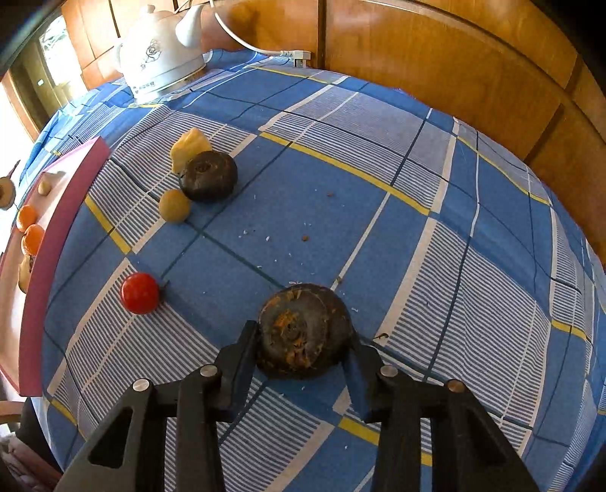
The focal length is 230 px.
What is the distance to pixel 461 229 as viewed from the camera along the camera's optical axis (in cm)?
15.1

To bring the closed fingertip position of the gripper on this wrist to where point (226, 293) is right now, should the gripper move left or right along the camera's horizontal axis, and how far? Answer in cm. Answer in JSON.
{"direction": "left", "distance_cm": 4.4}

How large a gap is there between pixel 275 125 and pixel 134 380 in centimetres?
24.4

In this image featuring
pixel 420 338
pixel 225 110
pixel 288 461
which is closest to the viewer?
pixel 288 461

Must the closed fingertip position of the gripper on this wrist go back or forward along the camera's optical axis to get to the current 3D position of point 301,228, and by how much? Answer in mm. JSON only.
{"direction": "forward", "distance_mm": 22}

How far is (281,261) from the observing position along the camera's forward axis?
5.60 inches

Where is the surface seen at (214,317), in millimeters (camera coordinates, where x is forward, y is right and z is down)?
(127, -48, 31)

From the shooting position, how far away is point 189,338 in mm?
121

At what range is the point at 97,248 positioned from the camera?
0.142 metres

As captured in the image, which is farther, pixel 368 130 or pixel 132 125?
pixel 132 125

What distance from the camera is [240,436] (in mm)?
98

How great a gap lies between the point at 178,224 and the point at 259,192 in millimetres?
65

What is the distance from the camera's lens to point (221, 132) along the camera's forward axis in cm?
19.6

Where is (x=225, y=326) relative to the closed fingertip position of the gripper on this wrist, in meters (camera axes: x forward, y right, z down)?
(-0.004, -0.042, -0.001)

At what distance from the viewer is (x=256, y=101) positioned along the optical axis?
22.1cm

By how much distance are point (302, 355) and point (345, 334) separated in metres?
0.020

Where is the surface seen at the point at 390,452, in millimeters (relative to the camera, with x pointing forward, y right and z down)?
(41, 23, 47)

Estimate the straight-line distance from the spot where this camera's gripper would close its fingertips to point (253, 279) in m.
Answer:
0.040

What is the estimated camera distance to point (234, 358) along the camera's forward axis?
0.267 ft

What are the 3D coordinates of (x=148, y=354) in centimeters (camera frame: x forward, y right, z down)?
(11.4, -9.2, 5.6)

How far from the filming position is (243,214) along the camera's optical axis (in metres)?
0.157

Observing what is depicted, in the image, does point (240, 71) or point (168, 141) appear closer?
point (168, 141)

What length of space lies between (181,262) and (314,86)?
0.273 m

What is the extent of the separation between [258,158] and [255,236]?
0.077 metres

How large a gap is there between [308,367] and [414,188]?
0.523 ft

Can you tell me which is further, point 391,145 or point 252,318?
point 391,145

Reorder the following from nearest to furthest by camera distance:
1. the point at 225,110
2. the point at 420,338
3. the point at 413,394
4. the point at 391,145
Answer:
1. the point at 413,394
2. the point at 420,338
3. the point at 391,145
4. the point at 225,110
